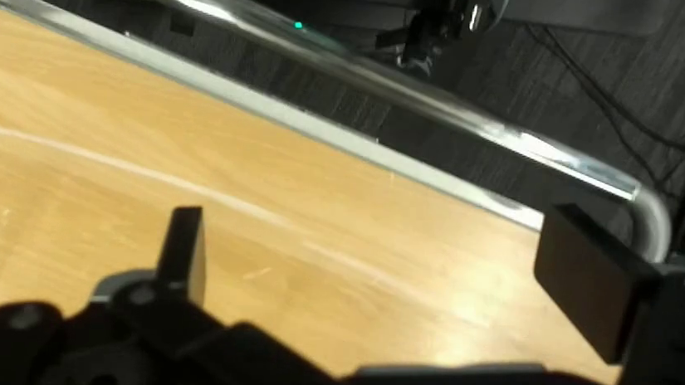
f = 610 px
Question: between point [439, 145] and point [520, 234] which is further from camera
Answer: Point [439, 145].

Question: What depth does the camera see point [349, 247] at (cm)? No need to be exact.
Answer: 39 centimeters.

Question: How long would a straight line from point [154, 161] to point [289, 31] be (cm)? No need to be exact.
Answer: 11 centimeters.

